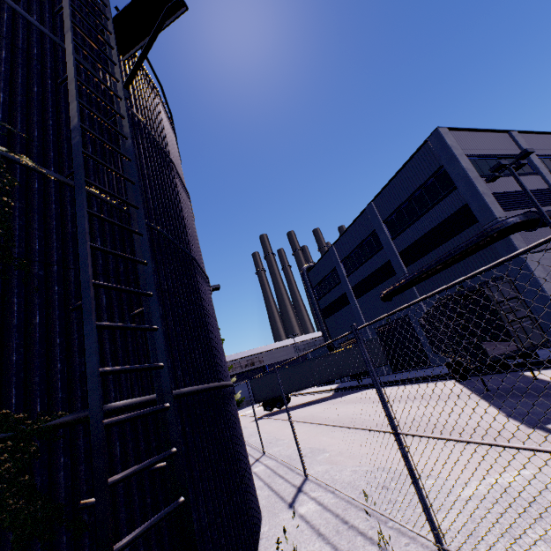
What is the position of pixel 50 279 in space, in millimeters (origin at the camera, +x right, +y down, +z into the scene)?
(-2588, 41, 3233)

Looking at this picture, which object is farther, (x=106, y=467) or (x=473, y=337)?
(x=473, y=337)

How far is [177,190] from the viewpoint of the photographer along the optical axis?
767 centimetres

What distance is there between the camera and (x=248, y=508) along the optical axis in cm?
531

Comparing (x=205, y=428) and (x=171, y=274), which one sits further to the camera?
(x=171, y=274)

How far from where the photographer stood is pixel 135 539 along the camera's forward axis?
2587mm

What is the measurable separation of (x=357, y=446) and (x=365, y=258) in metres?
21.6

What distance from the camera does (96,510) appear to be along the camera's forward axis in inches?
97.5

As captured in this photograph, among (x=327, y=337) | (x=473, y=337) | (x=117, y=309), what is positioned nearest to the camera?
(x=117, y=309)

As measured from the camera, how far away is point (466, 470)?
19.3 feet

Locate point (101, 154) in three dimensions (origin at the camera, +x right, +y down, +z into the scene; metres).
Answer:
(-2.97, -2.07, 4.82)

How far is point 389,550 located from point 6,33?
30.7ft

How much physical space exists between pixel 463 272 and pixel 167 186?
20.2m

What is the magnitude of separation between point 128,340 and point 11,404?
1.39 meters

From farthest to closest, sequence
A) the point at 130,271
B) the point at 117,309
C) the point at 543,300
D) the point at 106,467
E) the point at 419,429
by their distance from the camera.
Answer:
the point at 543,300
the point at 419,429
the point at 130,271
the point at 117,309
the point at 106,467

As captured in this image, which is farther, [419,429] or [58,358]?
[419,429]

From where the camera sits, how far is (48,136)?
3.99 meters

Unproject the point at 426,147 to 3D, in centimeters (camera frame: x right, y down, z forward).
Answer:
(1098, -931, 2063)

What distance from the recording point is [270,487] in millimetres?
8067

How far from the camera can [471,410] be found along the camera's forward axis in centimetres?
961

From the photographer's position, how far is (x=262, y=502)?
7211mm

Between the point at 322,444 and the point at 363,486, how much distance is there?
17.1 feet

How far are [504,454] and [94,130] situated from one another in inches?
406
